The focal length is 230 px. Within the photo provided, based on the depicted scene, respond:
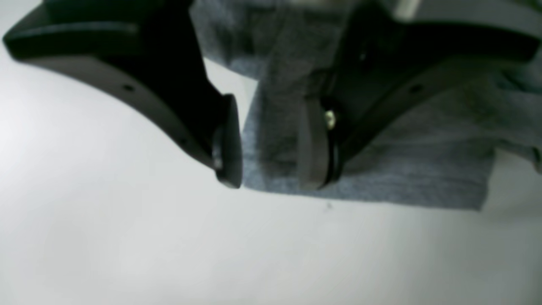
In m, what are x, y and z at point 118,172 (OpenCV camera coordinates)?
(-0.101, 0.013, 0.155)

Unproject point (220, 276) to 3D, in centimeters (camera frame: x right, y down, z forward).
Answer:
(-3.7, 9.3, 17.2)

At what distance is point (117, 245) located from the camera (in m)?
0.157

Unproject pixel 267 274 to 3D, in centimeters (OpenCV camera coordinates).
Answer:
(-0.2, 9.5, 17.8)

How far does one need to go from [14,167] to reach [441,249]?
1.074ft

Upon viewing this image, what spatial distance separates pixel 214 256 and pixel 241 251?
21 mm

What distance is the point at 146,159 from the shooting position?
0.516 feet

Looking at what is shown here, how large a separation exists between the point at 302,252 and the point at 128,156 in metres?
0.146

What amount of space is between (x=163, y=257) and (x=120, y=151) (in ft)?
0.261

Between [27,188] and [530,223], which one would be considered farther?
[530,223]

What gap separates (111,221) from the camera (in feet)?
0.511

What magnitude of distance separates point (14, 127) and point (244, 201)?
0.154 m

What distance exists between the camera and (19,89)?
13.9 centimetres

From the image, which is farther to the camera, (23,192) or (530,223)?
(530,223)

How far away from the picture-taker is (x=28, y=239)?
0.482 feet

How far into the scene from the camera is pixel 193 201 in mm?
165

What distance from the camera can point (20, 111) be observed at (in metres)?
0.140

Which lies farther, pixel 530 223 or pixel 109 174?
pixel 530 223

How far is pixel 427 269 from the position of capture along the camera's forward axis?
20.3 cm

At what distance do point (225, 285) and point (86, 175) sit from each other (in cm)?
12.4

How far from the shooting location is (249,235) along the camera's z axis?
0.173 meters
